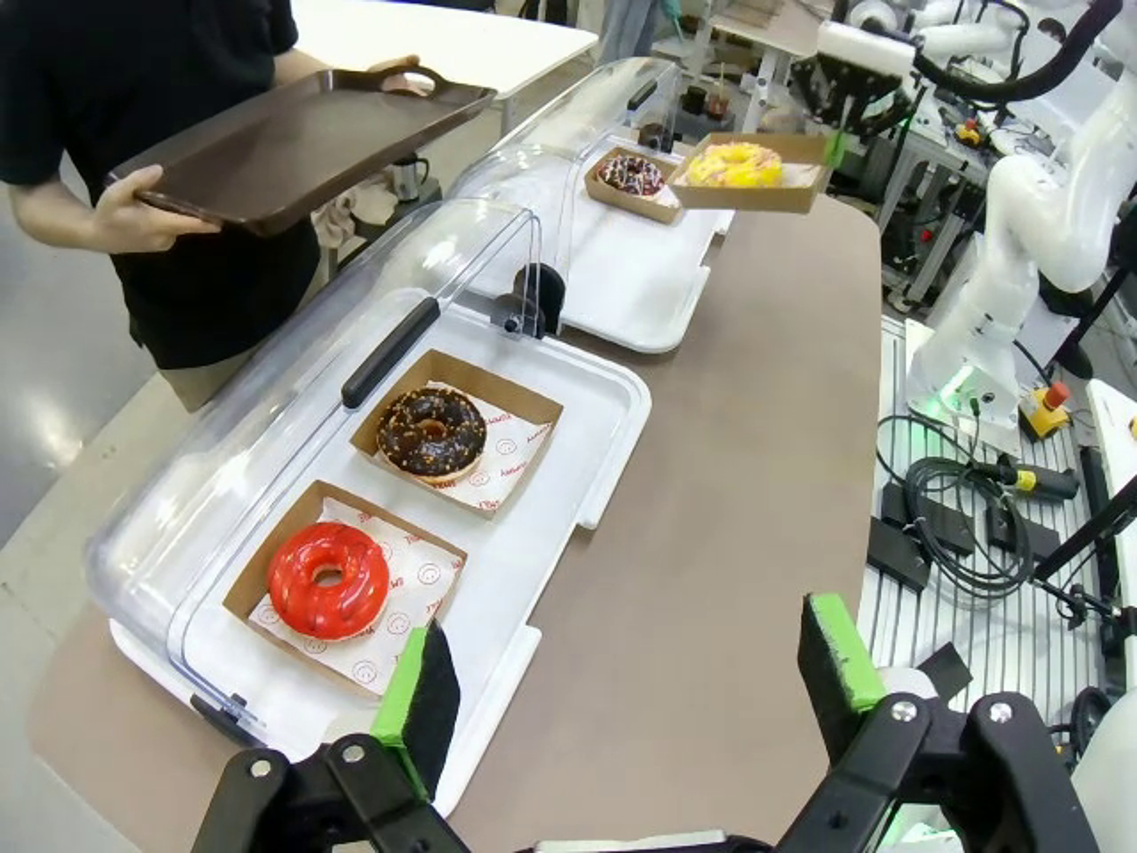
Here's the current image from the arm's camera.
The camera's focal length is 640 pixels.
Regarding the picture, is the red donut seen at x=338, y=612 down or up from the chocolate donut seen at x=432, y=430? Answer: down
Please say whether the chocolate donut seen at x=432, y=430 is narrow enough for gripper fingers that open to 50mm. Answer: no
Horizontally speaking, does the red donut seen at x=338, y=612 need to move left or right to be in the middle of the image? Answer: right
